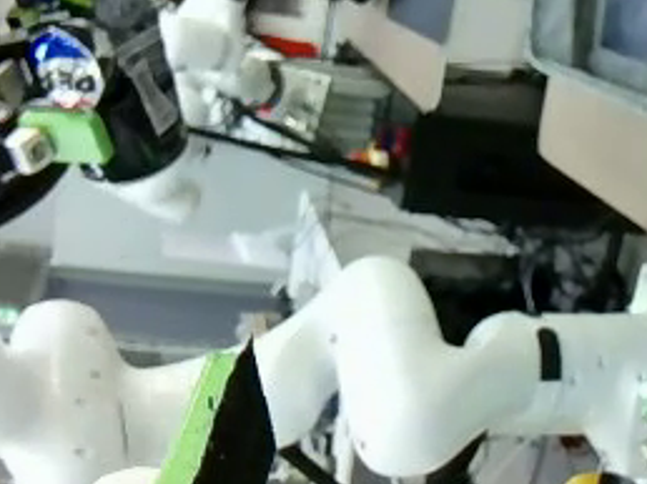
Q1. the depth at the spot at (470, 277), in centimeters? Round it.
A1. approximately 289 cm

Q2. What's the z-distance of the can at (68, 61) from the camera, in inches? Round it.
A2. approximately 14 in

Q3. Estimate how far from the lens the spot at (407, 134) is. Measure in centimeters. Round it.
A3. approximately 199 cm

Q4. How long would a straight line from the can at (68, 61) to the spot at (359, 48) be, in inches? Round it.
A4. approximately 87 in

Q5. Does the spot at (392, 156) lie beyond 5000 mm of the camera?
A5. no

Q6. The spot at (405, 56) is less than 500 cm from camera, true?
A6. yes

